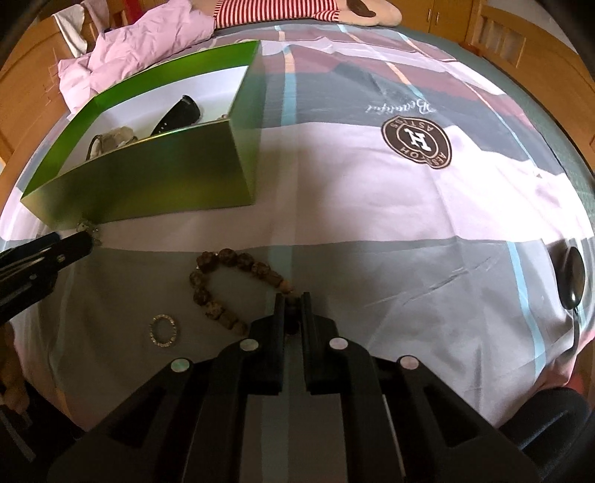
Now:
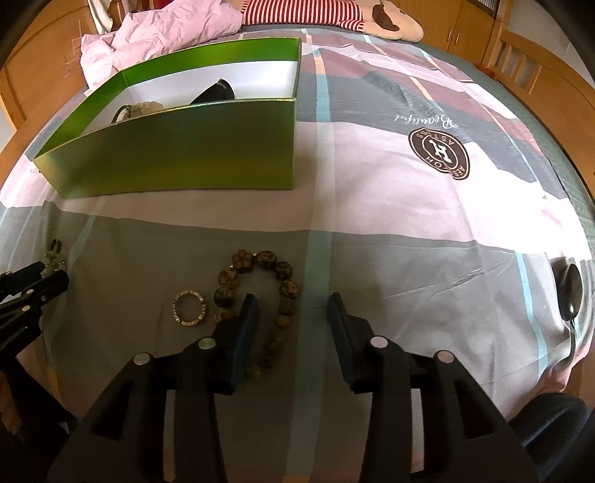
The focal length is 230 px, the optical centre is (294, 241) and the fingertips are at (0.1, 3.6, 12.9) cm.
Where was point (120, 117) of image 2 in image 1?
[94, 148]
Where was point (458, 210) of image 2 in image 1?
[436, 203]
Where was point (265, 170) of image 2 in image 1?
[221, 190]
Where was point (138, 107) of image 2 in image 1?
[110, 134]
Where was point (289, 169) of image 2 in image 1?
[245, 185]
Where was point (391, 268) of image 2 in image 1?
[356, 278]
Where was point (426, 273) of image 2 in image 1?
[397, 279]
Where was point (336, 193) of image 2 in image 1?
[298, 202]
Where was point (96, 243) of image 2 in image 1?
[85, 275]
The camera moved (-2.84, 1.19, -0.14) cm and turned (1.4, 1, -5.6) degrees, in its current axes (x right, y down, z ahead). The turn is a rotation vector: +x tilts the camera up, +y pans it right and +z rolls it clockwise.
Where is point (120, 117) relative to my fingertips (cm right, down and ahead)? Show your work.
Match in image 1: (94, 148)
Lens distortion: too large to triangulate
Depth by eye: about 17.0 cm
Right of the camera: about -19.2 cm
Down from the camera: about -13.8 cm
From the fingertips = (right, down, depth) - fingertips = (-19.2, -13.8, 17.0) - (0.1, 3.6, 12.9) = (-19.3, -17.4, 4.1) cm
Would closing now pinch that exact spot? no
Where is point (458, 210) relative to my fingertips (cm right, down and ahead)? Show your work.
Match in image 1: (436, 203)
Lens distortion: too large to triangulate
Depth by eye: about 16.2 cm
Right of the camera: about 14.4 cm
Down from the camera: about -2.8 cm
From the fingertips = (right, down, depth) - fingertips = (14.4, -2.8, 16.2) - (0.1, 3.6, 12.9) = (14.3, -6.4, 3.3) cm
Would closing now pinch that exact spot? no
